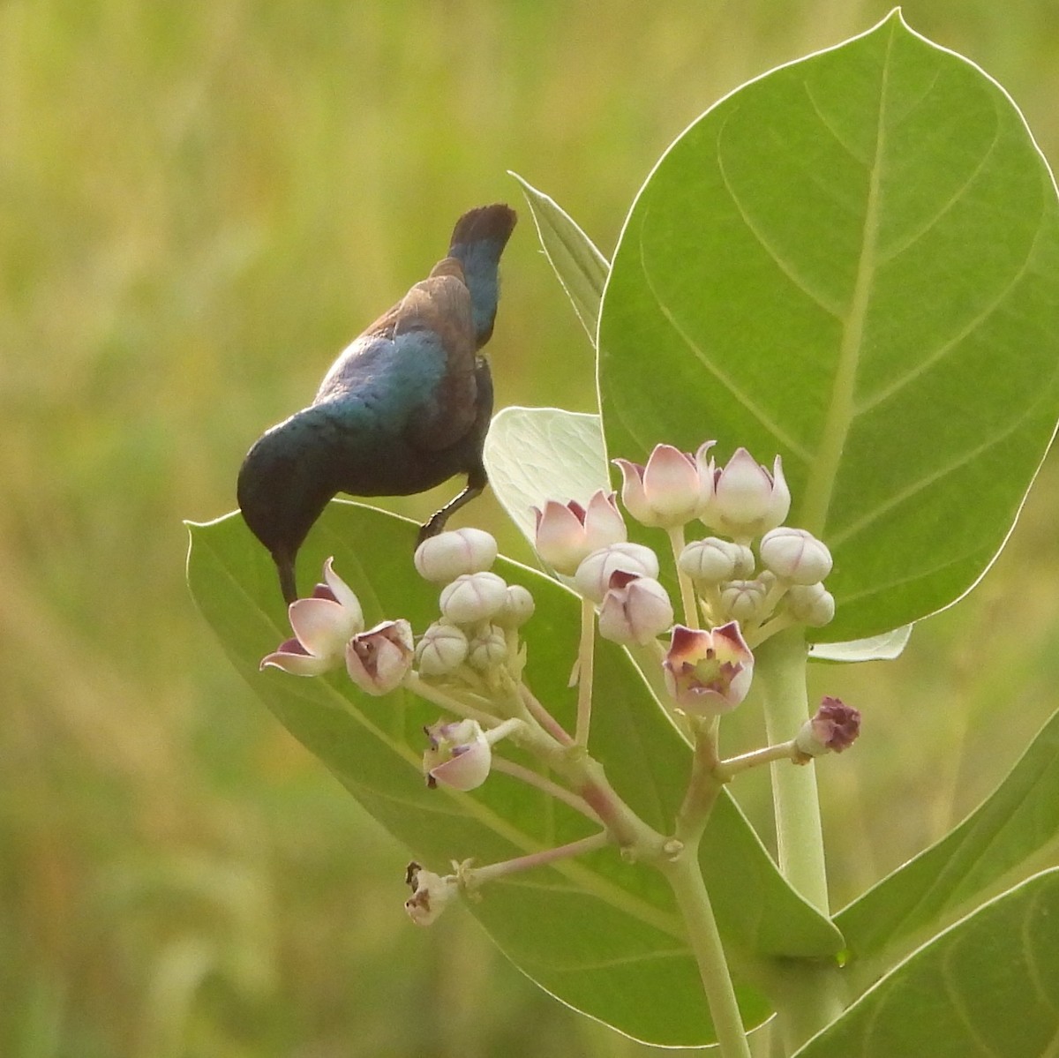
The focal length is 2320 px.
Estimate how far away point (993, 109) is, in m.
0.497
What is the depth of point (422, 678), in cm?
46.2
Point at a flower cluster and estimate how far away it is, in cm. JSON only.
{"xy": [616, 611], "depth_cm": 44.6}
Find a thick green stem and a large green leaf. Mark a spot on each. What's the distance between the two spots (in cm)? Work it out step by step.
Thick green stem: at (785, 774), depth ≈ 51.0 cm
Large green leaf: at (501, 820), depth ≈ 53.7 cm
Gap in the image plane ≈ 6.4 cm
Depth gap = 53.7 - 51.0 = 2.7 cm
Distance = √(gap in the image plane² + depth gap²) = √(6.4² + 2.7²) = 6.9 cm
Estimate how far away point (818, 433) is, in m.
0.525
